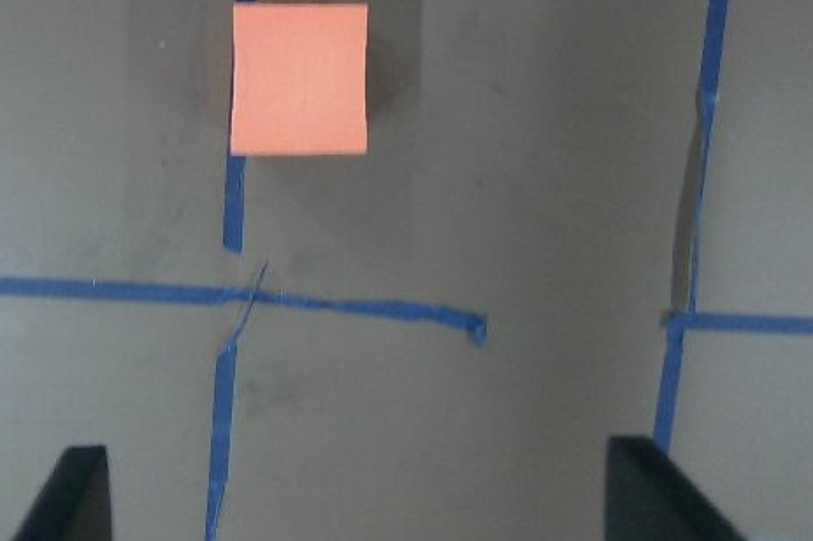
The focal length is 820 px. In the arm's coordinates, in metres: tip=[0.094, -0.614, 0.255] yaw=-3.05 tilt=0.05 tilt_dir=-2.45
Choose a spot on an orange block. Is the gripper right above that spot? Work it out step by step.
Orange block: at (297, 53)
Where the gripper would land: (297, 241)
Gap right in the image ≈ -0.001 m
Gap up in the image ≈ 0.091 m
Image right, in the arm's axes = (cos(yaw), sin(yaw)) = (cos(-3.05), sin(-3.05)) = (-0.996, -0.091)
Image up, in the arm's axes = (-sin(yaw), cos(yaw)) = (0.091, -0.996)
Move = gap right × image right + gap up × image up = -0.001 × (-0.996, -0.091) + 0.091 × (0.091, -0.996) = (0.009, -0.091) m
Target = tip + move = (0.094, -0.614) + (0.009, -0.091) = (0.103, -0.705) m
Distance to move = √(0.009² + (-0.091)²) = 0.091 m
Lined up (within 0.02 m)? 0.091 ≥ 0.02, so no
